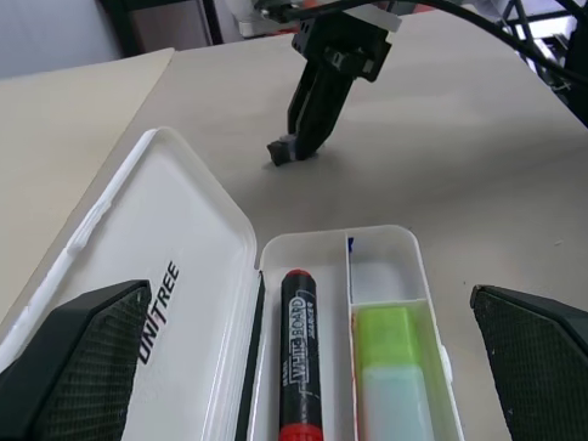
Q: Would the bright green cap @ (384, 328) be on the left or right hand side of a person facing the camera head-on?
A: left
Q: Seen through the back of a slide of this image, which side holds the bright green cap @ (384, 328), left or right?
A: left
